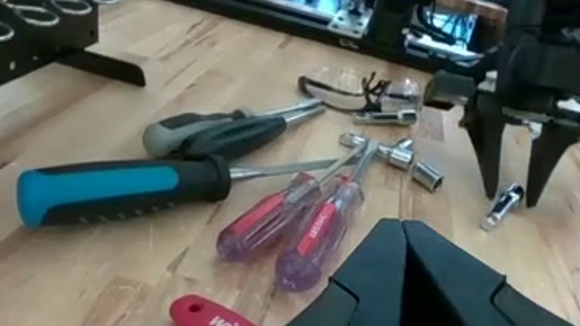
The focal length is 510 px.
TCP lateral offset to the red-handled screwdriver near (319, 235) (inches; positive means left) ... 1.3
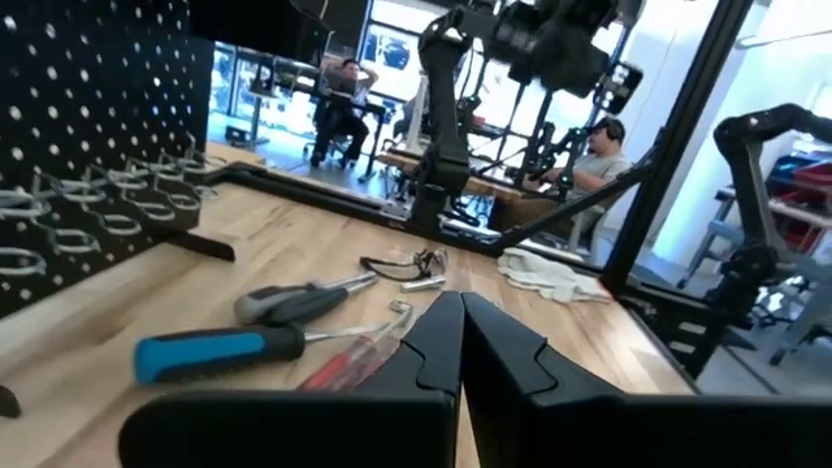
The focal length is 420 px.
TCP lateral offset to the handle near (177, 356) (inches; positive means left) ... 7.2
